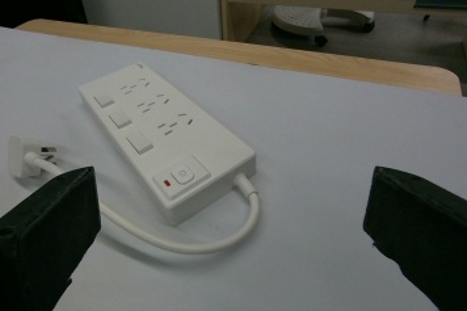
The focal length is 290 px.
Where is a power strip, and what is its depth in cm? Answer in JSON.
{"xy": [165, 139], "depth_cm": 25.1}
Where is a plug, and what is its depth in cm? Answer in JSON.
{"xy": [22, 158], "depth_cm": 24.3}
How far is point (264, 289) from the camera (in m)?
0.181
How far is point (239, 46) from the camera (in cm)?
45.5
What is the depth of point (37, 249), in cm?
6.3
